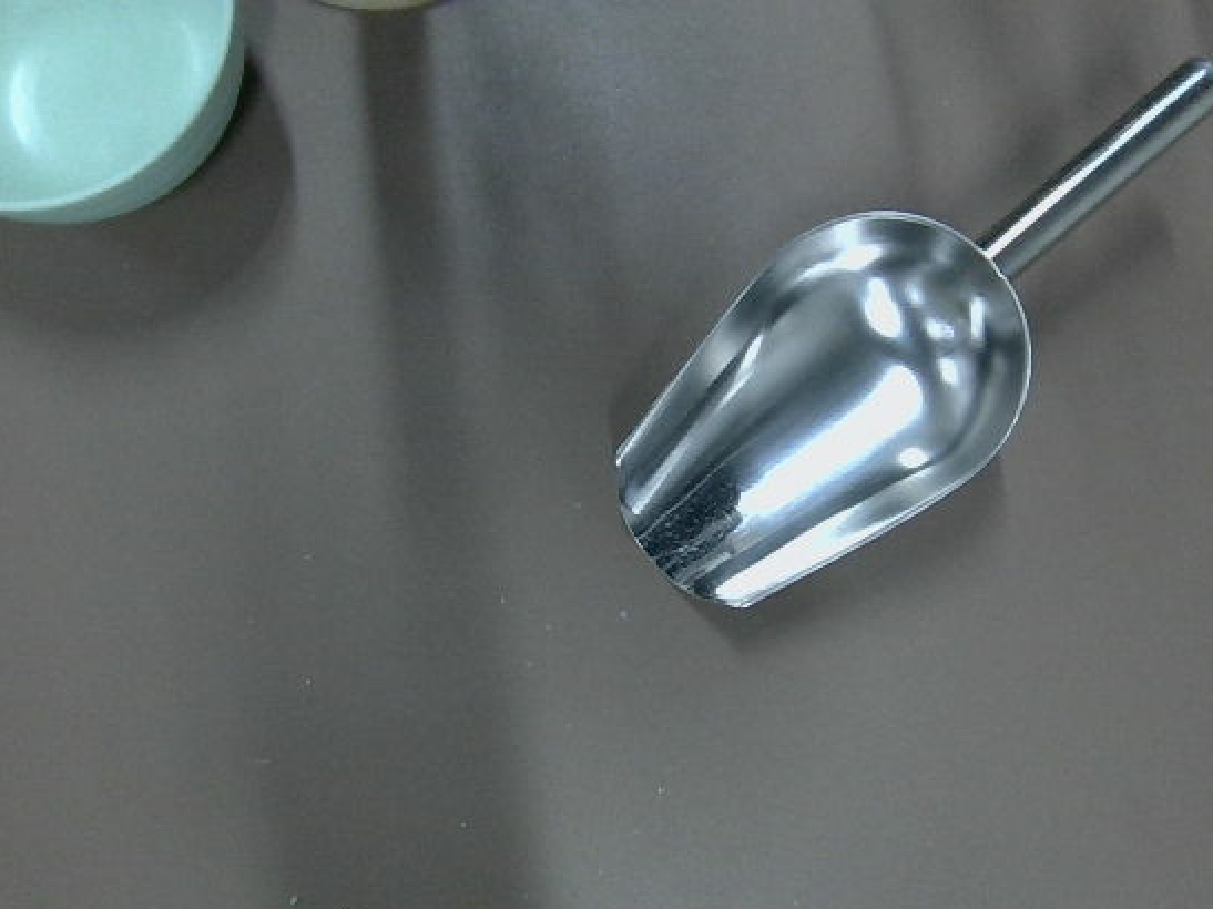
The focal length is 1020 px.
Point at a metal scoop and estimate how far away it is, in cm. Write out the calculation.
Location: (834, 411)
Opposite edges: (666, 574), (1139, 100)
Size in the image = sqrt((1139 - 666)^2 + (574 - 100)^2) = 670 px
Real size: about 21.8 cm
Distance from the camera = focal length * real size / size in the image = 1020 * 21.8 / 670 = 33.2 cm
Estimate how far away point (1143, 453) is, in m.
0.367
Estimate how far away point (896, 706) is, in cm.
36.0
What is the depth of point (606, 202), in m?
0.375
